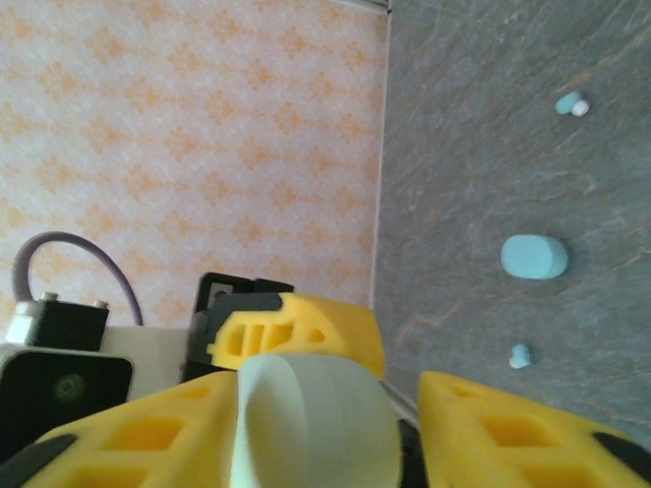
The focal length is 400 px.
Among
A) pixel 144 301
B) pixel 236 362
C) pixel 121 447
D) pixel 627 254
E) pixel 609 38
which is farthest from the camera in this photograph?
pixel 144 301

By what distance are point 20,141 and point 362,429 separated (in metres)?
0.738

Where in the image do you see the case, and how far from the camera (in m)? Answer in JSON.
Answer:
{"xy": [315, 421], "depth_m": 0.076}

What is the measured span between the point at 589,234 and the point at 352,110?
1.783ft

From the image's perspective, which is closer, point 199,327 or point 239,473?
point 239,473

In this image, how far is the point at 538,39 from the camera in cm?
39.5

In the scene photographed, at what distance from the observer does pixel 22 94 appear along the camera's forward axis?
60.3 centimetres

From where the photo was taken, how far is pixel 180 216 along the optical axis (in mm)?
688

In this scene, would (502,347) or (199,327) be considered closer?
(199,327)

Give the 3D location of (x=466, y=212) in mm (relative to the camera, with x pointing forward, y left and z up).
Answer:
(487, -168, 34)

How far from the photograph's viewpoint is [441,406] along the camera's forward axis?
0.077 m

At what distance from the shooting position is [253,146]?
0.724 metres

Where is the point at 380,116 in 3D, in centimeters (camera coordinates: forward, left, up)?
(80.4, -10.4, 25.2)

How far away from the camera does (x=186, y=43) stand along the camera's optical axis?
2.219 ft

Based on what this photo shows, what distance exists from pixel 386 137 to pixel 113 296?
21.12 inches

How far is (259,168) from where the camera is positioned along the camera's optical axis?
73.0cm

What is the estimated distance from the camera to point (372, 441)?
0.257 feet

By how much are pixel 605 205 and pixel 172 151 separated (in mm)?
622

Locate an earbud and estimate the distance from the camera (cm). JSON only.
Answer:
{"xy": [520, 355], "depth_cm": 38.3}
